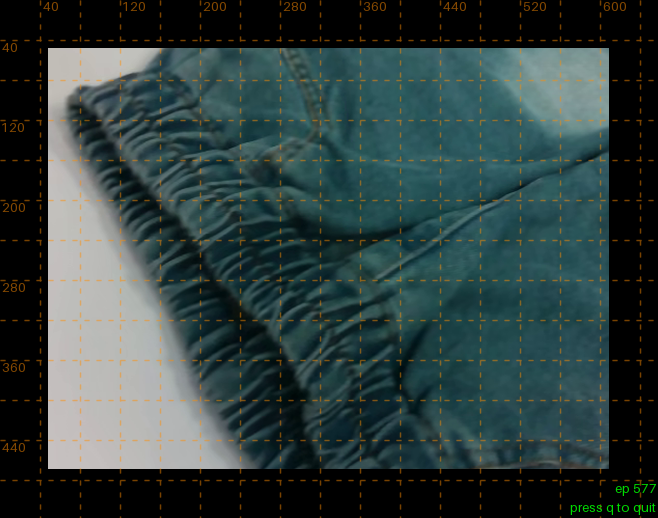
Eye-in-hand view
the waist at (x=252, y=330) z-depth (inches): 9.5
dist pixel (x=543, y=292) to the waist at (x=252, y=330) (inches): 5.6
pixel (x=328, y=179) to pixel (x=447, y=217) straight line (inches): 2.4
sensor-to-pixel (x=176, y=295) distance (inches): 9.5
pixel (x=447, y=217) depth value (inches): 11.7
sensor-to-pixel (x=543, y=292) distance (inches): 11.7
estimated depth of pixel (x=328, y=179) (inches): 11.2
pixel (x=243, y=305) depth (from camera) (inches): 9.5
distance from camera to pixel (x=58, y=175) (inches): 10.0
